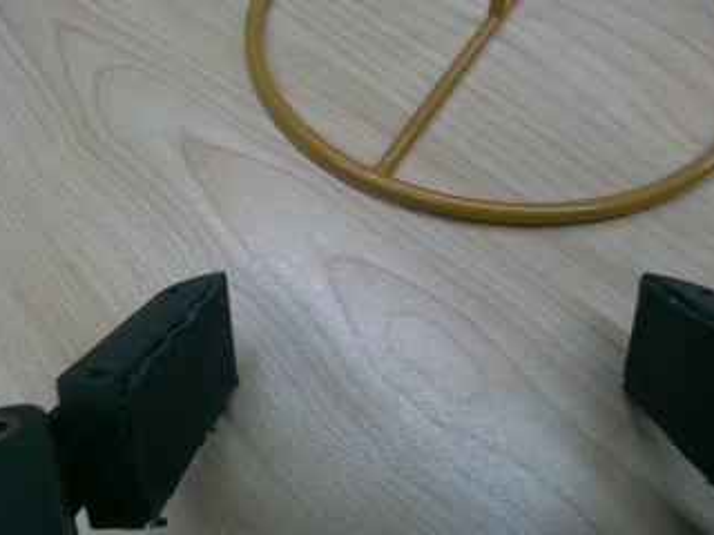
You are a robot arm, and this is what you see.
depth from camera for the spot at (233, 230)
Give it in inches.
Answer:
5.0 inches
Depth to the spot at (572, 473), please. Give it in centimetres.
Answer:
9.3 centimetres
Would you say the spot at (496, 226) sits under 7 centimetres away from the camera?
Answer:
No
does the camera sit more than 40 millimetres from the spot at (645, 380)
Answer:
Yes
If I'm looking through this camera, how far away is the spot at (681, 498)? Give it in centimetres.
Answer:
8.9 centimetres
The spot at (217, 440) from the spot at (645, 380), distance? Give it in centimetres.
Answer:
8.3 centimetres
